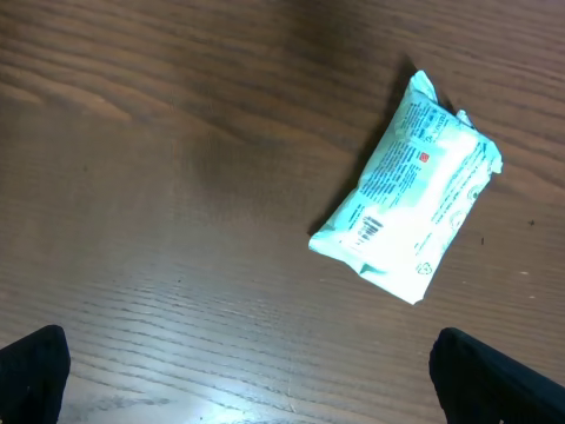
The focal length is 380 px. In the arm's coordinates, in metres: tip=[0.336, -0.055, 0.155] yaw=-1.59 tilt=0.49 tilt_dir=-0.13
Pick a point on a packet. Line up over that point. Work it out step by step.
Packet: pixel (390, 230)
Where the gripper would land: (231, 270)
Offset right in the image ≈ 0.098 m
Offset up in the image ≈ 0.029 m
Image right, in the arm's axes = (cos(yaw), sin(yaw)) = (cos(-1.59), sin(-1.59)) = (-0.019, -1.000)
Image up, in the arm's axes = (-sin(yaw), cos(yaw)) = (1.000, -0.019)
Move = offset right × image right + offset up × image up = 0.098 × (-0.019, -1.000) + 0.029 × (1.000, -0.019) = (0.027, -0.099) m
Goal = tip + move = (0.336, -0.055) + (0.027, -0.099) = (0.363, -0.154) m
Distance to move = √(0.027² + (-0.099)²) = 0.103 m
Lined up before the move (within 0.02 m)? 0.103 ≥ 0.02, so no
